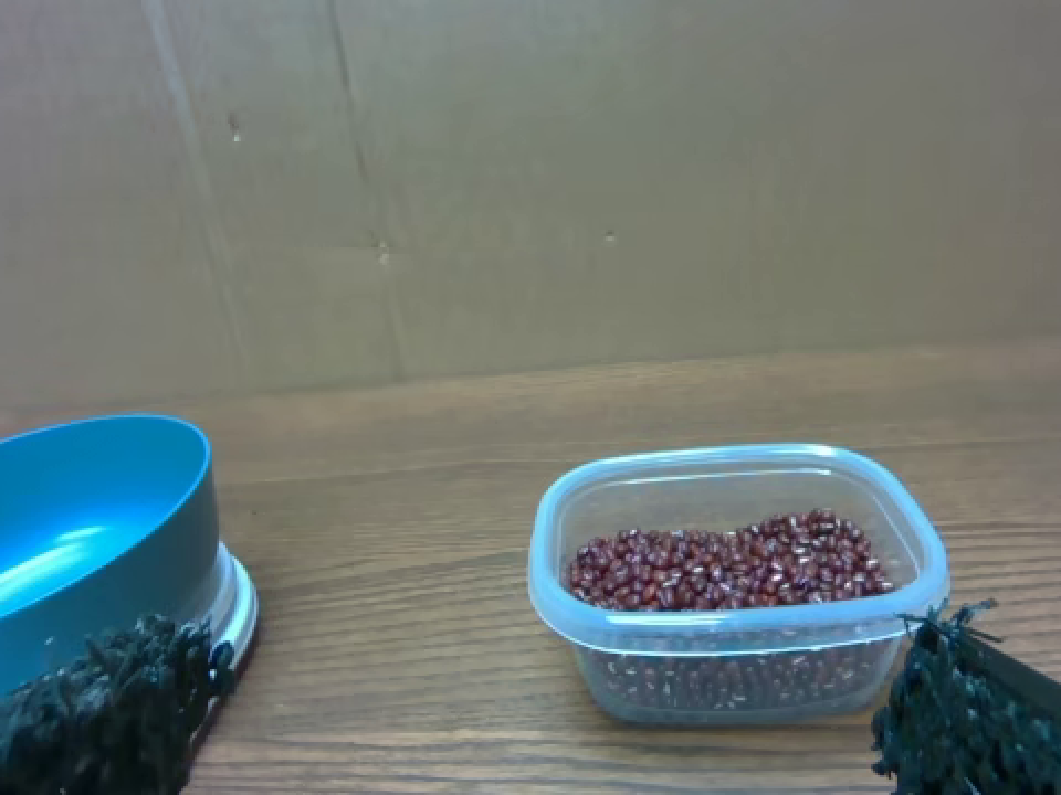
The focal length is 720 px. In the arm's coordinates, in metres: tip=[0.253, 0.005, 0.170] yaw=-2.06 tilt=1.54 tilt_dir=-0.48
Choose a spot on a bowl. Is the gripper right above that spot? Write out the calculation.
Bowl: pixel (38, 550)
Spot straight below the gripper: below the image
Gap right in the image ≈ -0.288 m
Gap up in the image ≈ 0.222 m
Image right, in the arm's axes = (cos(yaw), sin(yaw)) = (cos(-2.06), sin(-2.06)) = (-0.470, -0.883)
Image up, in the arm's axes = (-sin(yaw), cos(yaw)) = (0.883, -0.470)
Move = gap right * image right + gap up * image up = -0.288 * (-0.470, -0.883) + 0.222 * (0.883, -0.470) = (0.331, 0.150) m
Goal = tip + move = (0.253, 0.005) + (0.331, 0.150) = (0.584, 0.155) m
Distance to move = sqrt(0.331^2 + 0.150^2) = 0.363 m
Lined up (within 0.02 m)? 0.363 >= 0.02, so no
